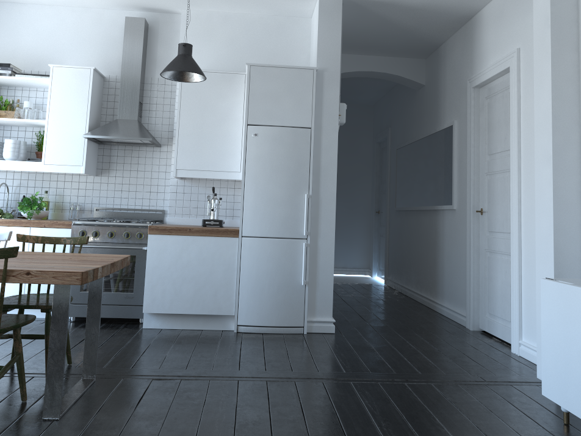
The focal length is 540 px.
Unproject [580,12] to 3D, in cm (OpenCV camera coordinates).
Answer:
(197, -139, 349)

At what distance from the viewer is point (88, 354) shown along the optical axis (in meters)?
3.32

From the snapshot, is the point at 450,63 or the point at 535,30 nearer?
the point at 535,30

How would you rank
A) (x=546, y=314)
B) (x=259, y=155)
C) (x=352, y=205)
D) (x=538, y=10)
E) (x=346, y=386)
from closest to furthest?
(x=546, y=314) → (x=346, y=386) → (x=538, y=10) → (x=259, y=155) → (x=352, y=205)

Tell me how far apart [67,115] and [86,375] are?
2.77 m

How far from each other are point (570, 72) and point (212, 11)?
11.5ft

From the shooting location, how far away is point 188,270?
4738 millimetres

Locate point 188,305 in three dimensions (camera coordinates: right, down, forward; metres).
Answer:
(-0.88, 0.74, 4.74)

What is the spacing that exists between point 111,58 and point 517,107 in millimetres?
3991

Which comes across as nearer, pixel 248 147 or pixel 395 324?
pixel 248 147

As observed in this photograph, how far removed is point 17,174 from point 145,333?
2.23 m

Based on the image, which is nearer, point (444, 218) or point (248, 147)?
point (248, 147)

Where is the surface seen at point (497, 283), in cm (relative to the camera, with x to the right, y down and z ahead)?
(184, 57, 487)

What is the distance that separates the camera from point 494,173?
4918mm

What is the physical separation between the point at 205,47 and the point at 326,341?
3127mm

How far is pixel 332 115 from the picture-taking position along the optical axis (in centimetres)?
488

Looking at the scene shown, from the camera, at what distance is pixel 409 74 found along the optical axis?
6.76 meters

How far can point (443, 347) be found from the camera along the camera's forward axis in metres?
4.53

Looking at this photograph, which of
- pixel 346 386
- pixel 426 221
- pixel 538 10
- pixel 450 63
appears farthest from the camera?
pixel 426 221

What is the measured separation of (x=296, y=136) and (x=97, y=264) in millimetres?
2327

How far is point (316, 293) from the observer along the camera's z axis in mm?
4888

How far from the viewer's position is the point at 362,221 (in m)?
9.79

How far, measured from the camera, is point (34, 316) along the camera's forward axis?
289 cm
